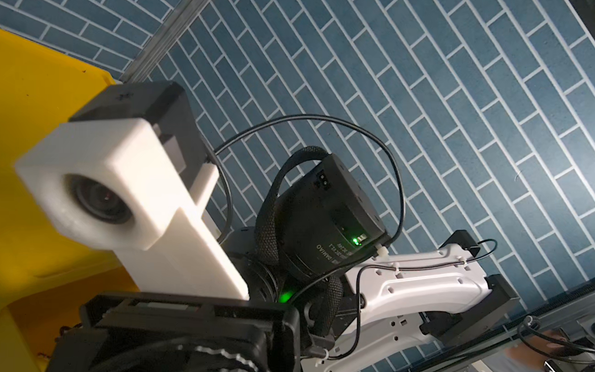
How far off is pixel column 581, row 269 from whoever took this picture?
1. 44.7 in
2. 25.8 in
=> 2
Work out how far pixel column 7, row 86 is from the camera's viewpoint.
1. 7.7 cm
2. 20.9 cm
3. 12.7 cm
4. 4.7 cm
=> 2
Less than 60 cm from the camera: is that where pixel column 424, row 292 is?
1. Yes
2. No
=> 1
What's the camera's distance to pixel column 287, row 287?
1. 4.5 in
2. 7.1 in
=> 2
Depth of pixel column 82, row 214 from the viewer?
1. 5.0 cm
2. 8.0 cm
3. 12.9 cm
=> 2
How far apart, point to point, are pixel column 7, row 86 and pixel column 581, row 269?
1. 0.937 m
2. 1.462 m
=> 1
